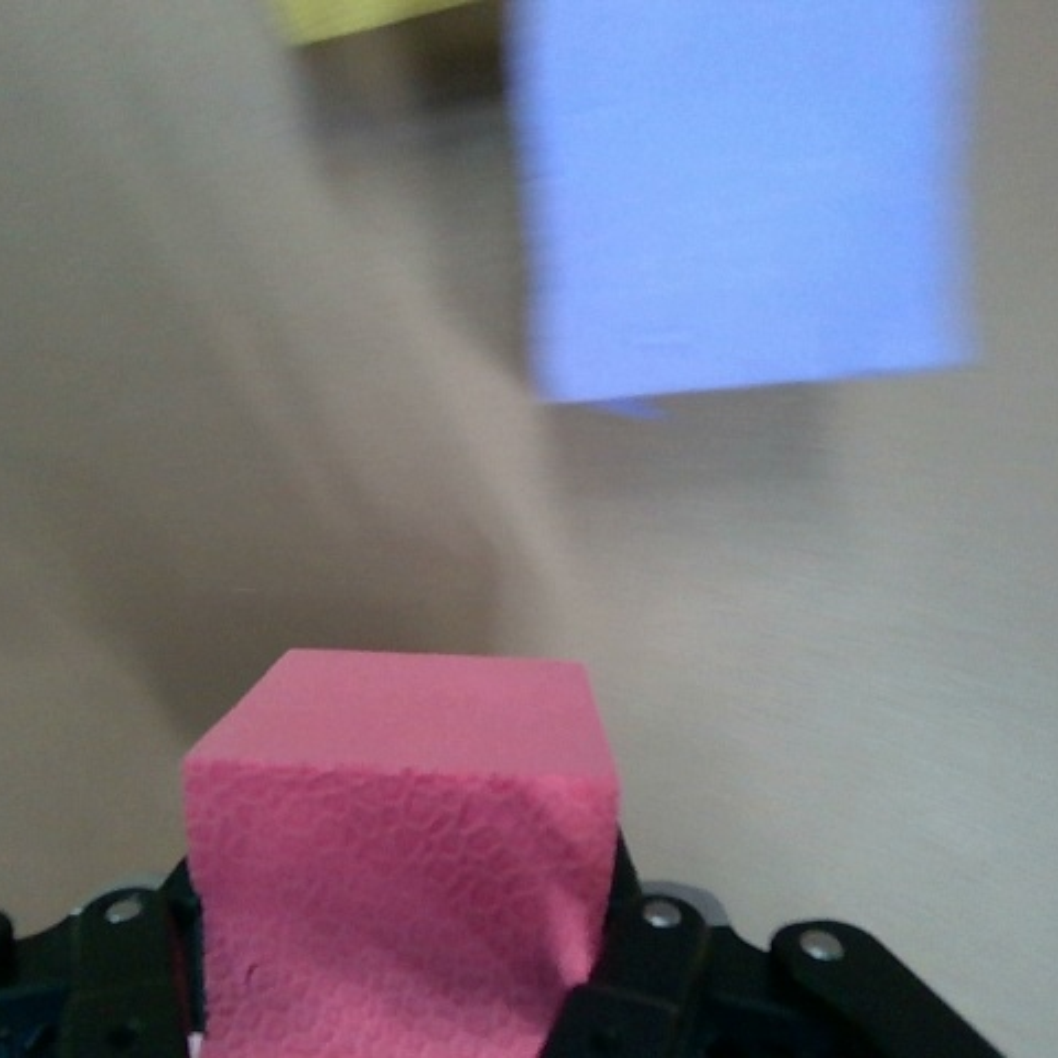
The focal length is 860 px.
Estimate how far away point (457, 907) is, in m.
0.116
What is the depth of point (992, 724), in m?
0.198
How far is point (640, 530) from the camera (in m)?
0.194
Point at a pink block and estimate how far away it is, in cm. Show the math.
Position in the image: (406, 814)
Opposite edges: (190, 854), (611, 854)
Apparent span = 611 - 190 = 421 px
Actual span ≈ 5.8 cm
Distance = focal length × actual span / apparent span = 860 × 5.8 / 421 = 11.8 cm
